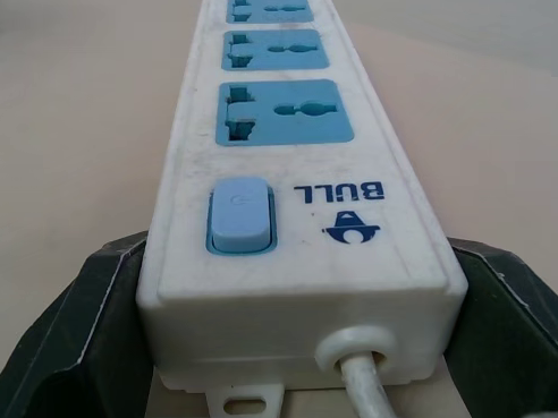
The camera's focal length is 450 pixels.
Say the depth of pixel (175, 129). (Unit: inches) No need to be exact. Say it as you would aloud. four inches
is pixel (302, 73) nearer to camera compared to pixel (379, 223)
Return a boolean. false
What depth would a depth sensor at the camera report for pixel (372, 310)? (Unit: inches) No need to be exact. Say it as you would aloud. three inches
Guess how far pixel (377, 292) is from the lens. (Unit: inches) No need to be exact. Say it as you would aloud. three inches
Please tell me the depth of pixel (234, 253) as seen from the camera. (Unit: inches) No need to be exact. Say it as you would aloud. three inches
